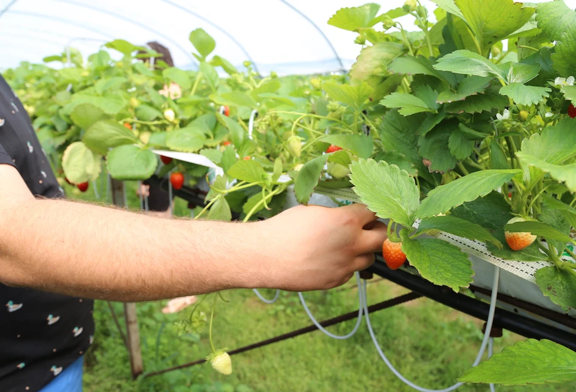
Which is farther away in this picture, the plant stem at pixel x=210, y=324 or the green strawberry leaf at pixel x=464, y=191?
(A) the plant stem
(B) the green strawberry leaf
(A)
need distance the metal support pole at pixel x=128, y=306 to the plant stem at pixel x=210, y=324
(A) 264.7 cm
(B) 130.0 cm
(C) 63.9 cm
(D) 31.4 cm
(B)
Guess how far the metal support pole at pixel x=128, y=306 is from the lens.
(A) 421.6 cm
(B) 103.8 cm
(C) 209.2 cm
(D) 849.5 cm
(C)
